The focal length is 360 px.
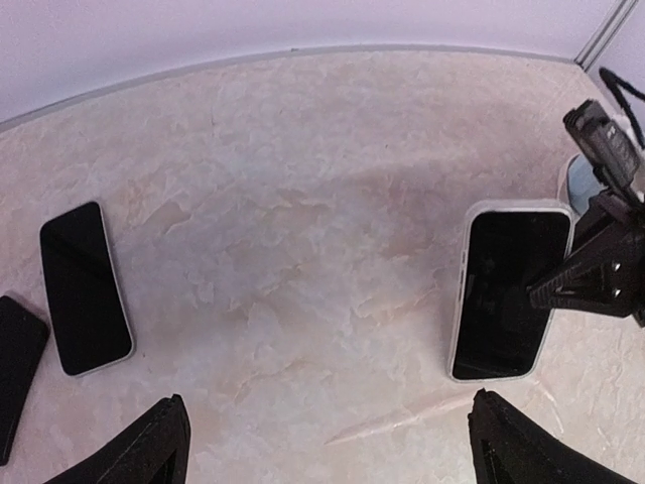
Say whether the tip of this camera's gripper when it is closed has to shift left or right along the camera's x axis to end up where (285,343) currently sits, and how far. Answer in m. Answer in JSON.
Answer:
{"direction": "left", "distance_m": 0.030}

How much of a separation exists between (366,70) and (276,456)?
42.0 centimetres

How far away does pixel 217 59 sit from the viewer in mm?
387

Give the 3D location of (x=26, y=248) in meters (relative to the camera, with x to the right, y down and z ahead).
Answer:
(-0.283, 0.005, 0.257)

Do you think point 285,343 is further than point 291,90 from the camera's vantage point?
No

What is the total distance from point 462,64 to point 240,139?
0.344 metres

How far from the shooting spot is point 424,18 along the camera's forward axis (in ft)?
1.395

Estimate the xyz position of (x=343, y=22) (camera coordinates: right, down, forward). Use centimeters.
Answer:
(2.5, -28.5, 40.2)

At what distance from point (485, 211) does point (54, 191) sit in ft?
1.242

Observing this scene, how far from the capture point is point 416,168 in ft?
1.139

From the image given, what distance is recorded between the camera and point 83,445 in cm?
20.2

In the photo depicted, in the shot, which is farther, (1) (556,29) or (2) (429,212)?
(1) (556,29)

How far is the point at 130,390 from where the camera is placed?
0.228 metres

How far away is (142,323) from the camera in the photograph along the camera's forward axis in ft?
0.823

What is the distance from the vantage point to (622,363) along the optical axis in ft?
0.935

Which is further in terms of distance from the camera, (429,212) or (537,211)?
(429,212)

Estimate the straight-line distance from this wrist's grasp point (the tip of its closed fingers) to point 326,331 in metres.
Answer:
0.176

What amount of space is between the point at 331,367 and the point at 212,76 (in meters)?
0.337

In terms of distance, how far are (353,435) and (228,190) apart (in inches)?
9.03

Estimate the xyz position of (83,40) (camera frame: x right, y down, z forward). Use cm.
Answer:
(-26.8, -22.5, 28.8)

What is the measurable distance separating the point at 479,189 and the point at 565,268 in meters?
0.175

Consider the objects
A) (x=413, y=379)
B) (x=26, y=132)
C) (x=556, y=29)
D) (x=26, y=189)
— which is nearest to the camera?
(x=413, y=379)

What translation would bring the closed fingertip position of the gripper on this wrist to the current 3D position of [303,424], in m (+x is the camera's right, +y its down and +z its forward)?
(-0.016, 0.082, 0.144)

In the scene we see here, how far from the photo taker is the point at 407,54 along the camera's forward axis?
434 millimetres

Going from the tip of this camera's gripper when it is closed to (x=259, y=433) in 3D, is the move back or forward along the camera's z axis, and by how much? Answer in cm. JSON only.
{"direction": "forward", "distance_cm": 13.6}

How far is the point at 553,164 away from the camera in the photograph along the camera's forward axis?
0.388 m

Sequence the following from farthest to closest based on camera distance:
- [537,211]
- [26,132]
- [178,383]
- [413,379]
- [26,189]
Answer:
[26,132] > [26,189] > [413,379] > [178,383] > [537,211]
